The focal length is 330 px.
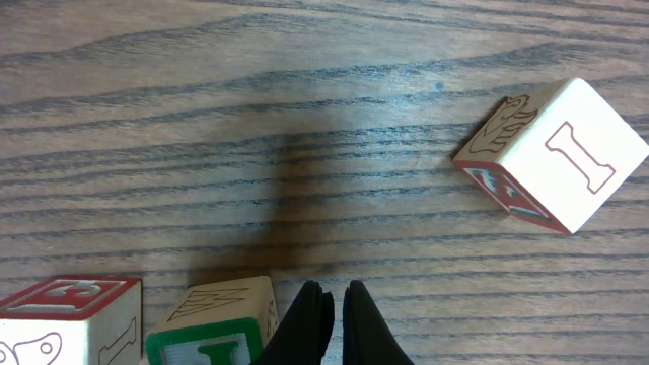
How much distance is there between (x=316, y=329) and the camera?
6.7 cm

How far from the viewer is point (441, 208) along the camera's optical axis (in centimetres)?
11.6

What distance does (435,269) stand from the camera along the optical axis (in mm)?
117

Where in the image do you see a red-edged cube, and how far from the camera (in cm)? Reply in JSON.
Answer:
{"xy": [61, 314], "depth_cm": 8.7}

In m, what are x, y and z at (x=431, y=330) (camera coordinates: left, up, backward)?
(-0.039, -0.054, -0.119)

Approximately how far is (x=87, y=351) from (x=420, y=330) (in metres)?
0.103

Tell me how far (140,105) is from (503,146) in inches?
4.44

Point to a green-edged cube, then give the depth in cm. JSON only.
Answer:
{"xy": [208, 340], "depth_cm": 8.5}

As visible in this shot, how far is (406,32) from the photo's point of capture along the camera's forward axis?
111mm

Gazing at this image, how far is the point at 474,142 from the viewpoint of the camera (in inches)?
4.25

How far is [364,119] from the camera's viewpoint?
112mm

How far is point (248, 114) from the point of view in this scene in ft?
0.363

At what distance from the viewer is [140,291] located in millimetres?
113

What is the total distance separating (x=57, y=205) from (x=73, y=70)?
4.5cm

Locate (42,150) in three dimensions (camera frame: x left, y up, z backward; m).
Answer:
(0.095, 0.011, -0.109)

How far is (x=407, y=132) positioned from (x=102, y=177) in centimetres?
10.4
